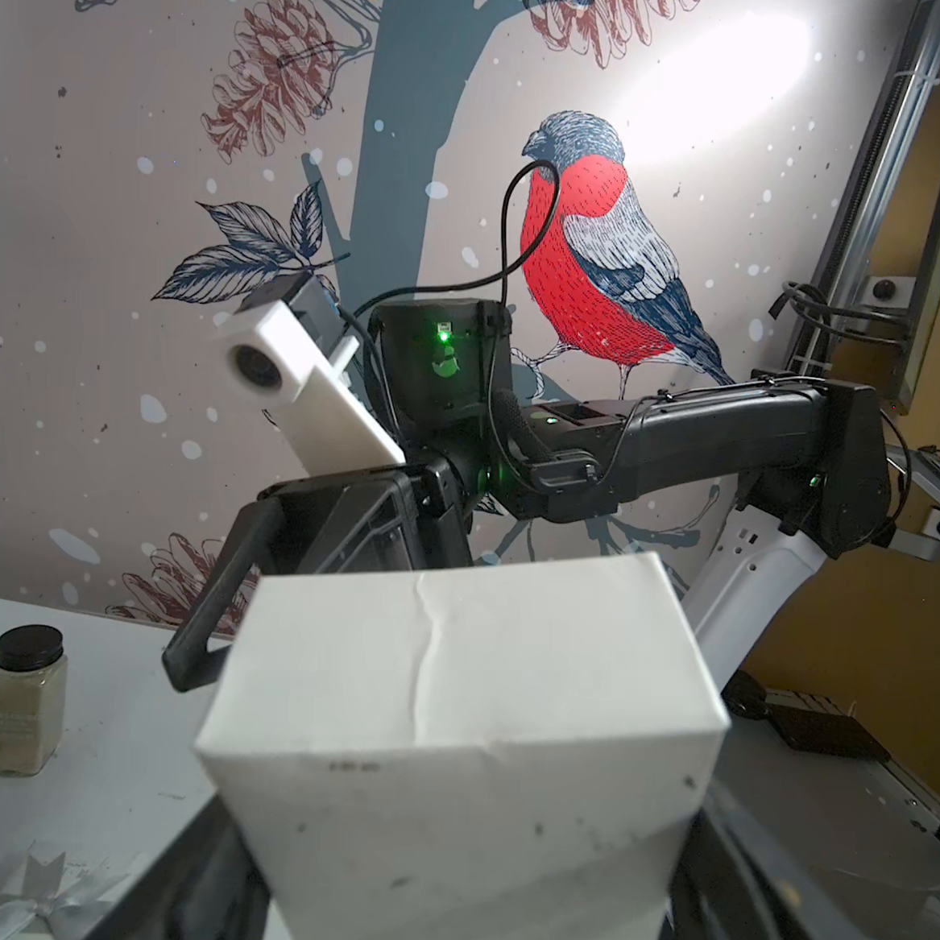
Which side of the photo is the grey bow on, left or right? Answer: left
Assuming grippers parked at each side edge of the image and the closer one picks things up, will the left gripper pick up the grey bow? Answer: yes
